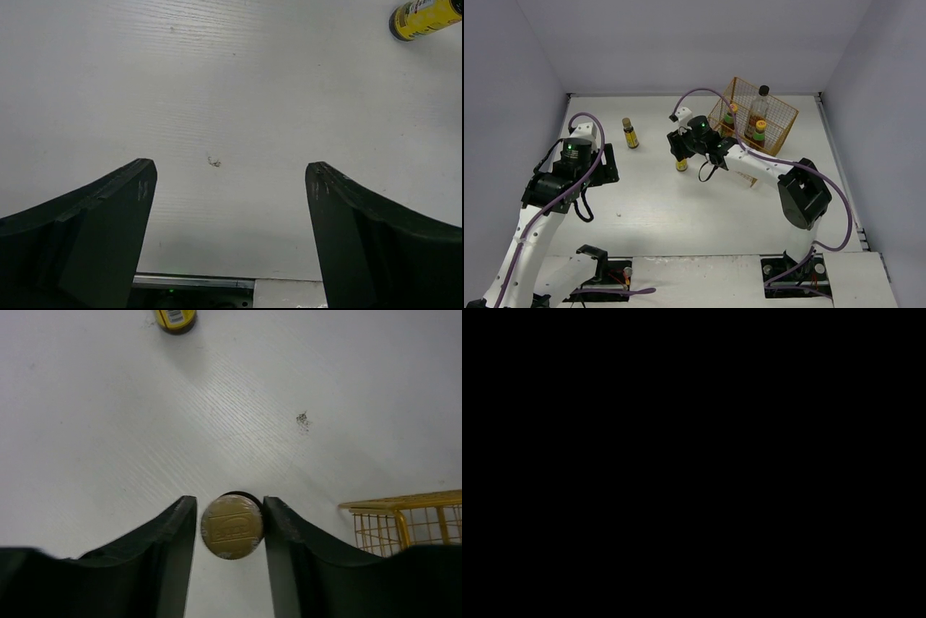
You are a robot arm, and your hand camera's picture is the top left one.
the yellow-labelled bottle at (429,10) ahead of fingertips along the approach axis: 21 centimetres
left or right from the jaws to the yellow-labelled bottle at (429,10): right
